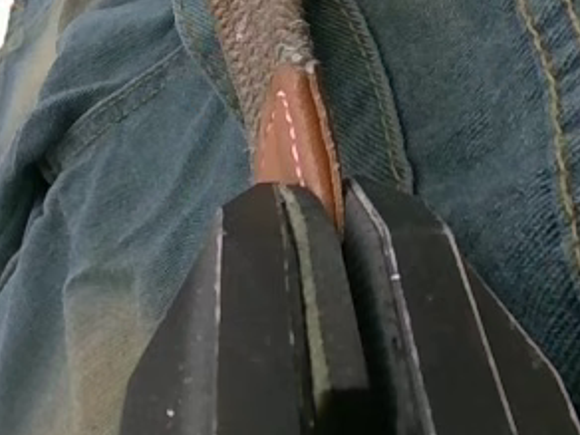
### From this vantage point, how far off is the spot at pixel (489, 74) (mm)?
around 121 millimeters

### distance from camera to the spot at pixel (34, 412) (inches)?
around 10 inches

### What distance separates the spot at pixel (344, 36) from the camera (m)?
around 0.15 meters

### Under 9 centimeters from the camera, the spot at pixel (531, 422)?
yes

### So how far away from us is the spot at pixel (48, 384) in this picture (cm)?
around 26 centimeters

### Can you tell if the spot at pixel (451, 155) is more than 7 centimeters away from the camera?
yes

